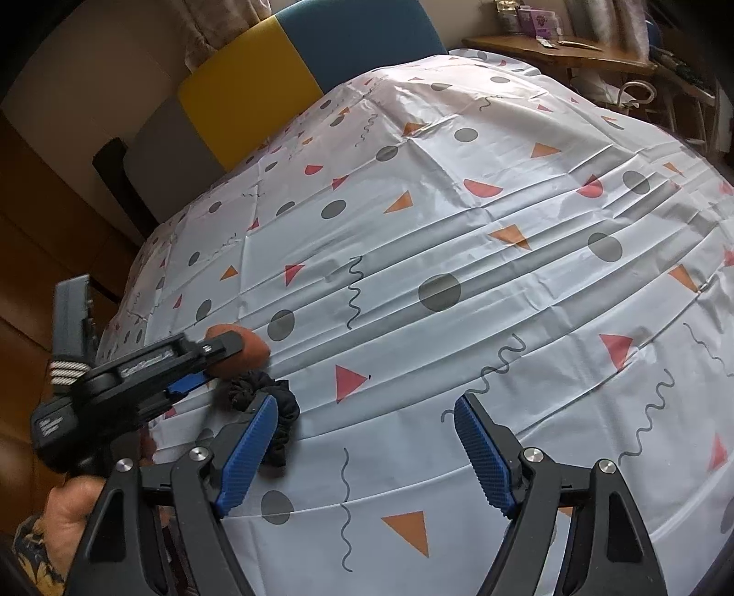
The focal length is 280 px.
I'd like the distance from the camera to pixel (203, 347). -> About 0.174 meters from the camera.
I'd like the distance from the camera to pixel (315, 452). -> About 0.176 meters from the camera.
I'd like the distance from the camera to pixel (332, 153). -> About 0.358 meters from the camera.
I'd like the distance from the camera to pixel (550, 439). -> About 0.121 meters from the camera.
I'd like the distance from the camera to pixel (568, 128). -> About 0.191 meters from the camera.
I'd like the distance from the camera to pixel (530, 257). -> About 0.176 meters from the camera.
